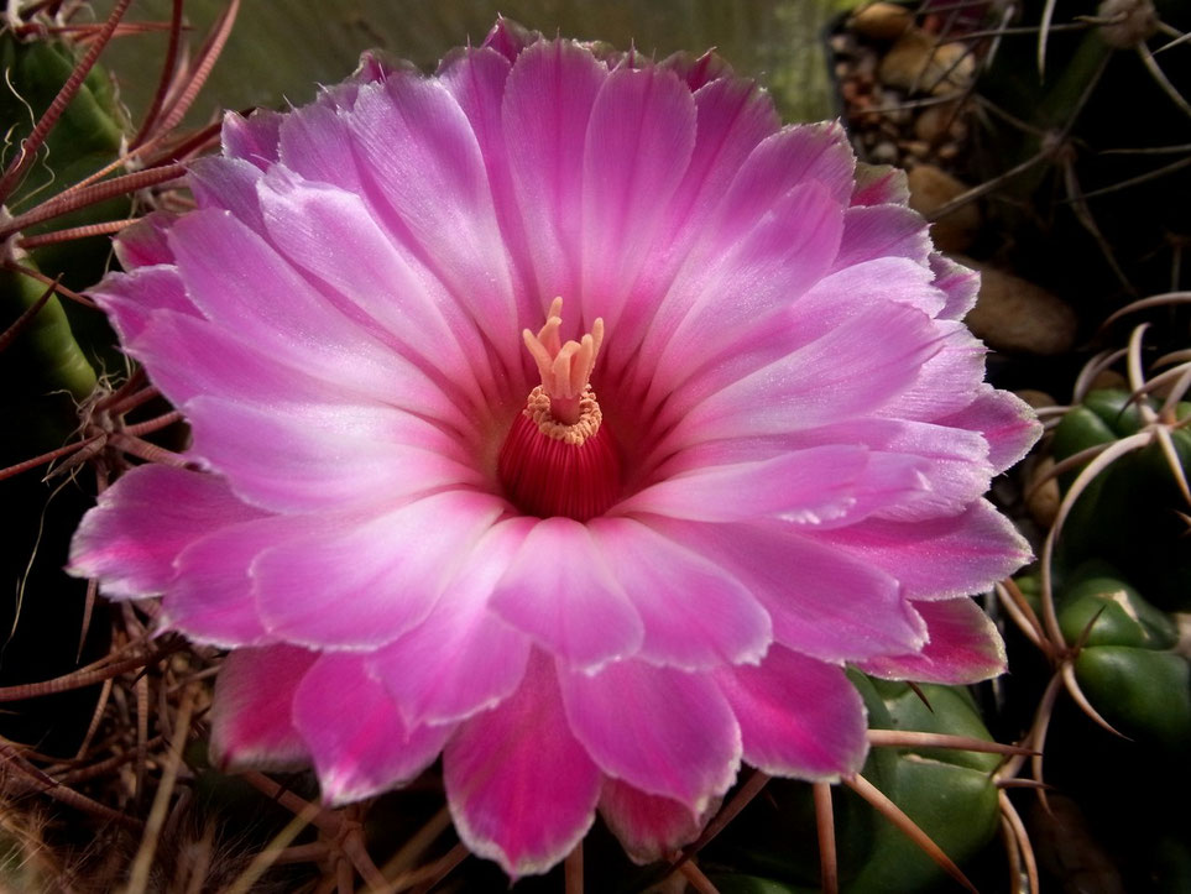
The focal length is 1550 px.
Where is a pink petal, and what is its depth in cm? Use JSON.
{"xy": [695, 197], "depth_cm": 12.0}
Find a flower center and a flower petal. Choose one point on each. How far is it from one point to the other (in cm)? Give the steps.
Flower center: pixel (562, 432), depth ≈ 12.0 cm
Flower petal: pixel (323, 454), depth ≈ 10.1 cm
Difference in the image plane ≈ 1.5 cm
Depth difference = 12.0 - 10.1 = 1.9 cm
Total distance = sqrt(difference in the image plane^2 + depth difference^2) = sqrt(1.5^2 + 1.9^2) = 2.4 cm
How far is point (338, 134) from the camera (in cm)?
11.2
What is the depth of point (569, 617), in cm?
9.5
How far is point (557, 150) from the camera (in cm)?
11.7
